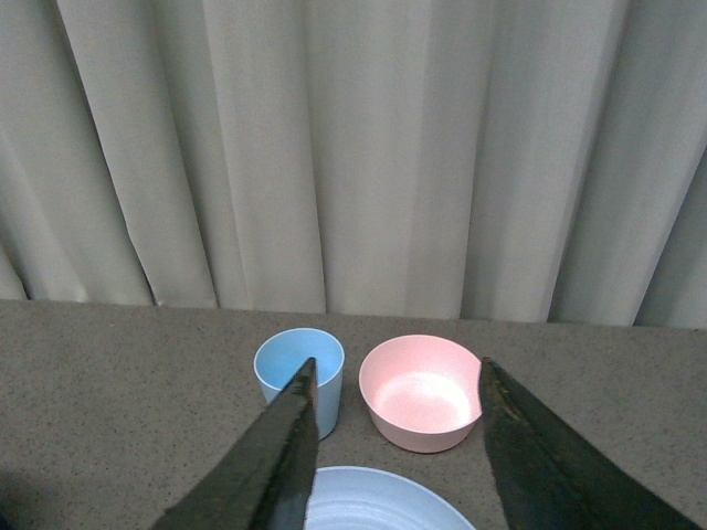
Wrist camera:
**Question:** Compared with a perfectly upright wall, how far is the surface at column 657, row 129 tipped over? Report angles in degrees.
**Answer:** 0 degrees

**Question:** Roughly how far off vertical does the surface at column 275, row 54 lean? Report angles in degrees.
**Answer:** 2 degrees

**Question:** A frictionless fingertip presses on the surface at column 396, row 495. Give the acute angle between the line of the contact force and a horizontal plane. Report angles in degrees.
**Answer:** 39 degrees

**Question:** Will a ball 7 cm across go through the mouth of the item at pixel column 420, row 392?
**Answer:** yes

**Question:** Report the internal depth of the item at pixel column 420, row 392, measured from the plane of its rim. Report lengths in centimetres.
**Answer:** 4 cm

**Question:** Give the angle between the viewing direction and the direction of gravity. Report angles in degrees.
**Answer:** 59 degrees

